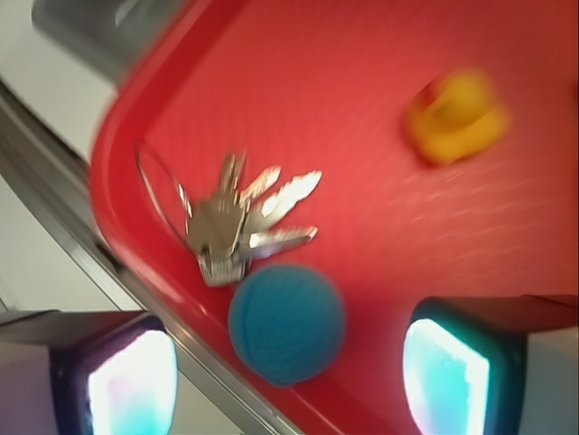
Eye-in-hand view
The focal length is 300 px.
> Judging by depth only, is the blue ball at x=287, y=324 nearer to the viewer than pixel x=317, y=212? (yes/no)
Yes
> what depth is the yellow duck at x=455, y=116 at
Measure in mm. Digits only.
106
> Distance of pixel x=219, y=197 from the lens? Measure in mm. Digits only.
127
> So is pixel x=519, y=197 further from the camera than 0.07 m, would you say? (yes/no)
Yes
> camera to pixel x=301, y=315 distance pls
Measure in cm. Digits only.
9.5
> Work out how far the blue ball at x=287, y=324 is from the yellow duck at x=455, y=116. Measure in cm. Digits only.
9.2
